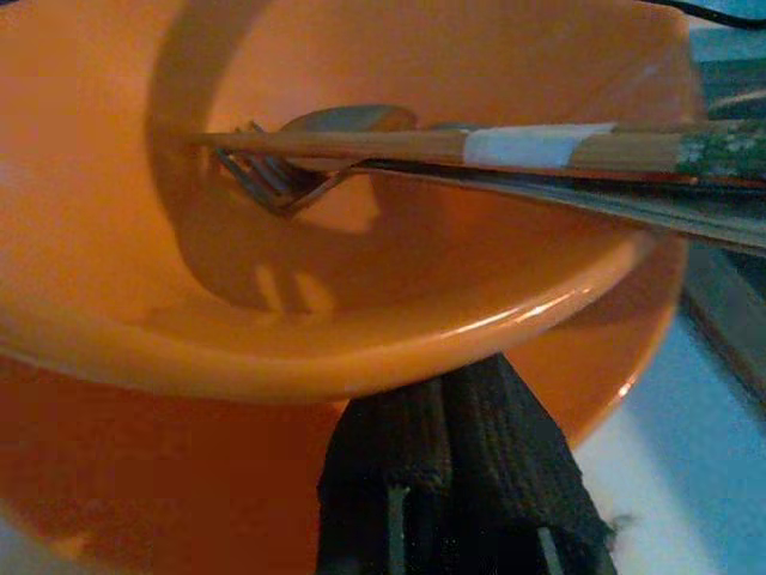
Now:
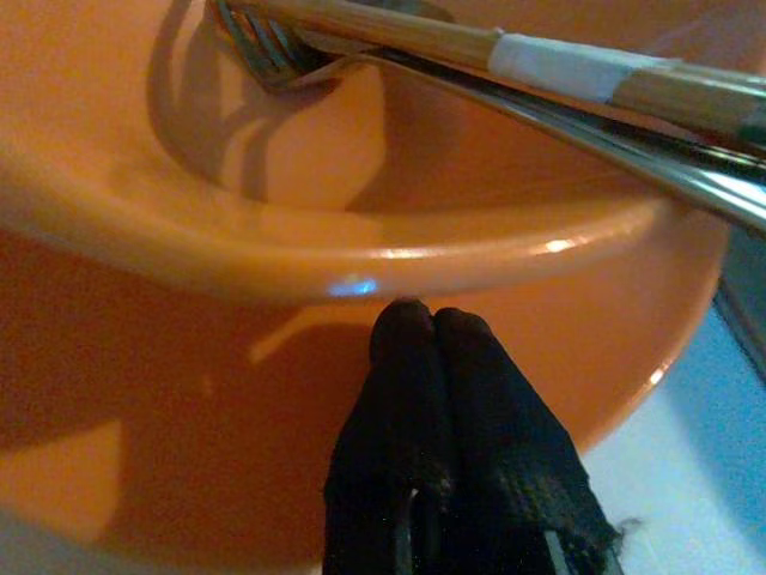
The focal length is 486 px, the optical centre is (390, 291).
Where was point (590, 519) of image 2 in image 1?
on the gripper
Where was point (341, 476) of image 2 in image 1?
on the gripper
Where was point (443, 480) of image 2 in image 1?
on the gripper
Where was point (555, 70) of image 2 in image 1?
moved
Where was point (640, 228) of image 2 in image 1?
moved
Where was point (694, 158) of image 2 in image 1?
moved
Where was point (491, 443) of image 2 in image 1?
on the gripper
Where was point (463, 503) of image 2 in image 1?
on the gripper
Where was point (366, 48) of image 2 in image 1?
on the gripper
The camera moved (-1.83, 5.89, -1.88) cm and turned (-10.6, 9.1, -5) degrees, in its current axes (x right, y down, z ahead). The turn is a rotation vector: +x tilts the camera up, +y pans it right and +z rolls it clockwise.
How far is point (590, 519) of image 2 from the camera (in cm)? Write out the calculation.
In image 1: it moves with the camera, so can't triangulate
Depth ≈ 5.6 cm
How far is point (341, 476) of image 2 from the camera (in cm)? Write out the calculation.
In image 1: it moves with the camera, so can't triangulate
Depth ≈ 6.0 cm
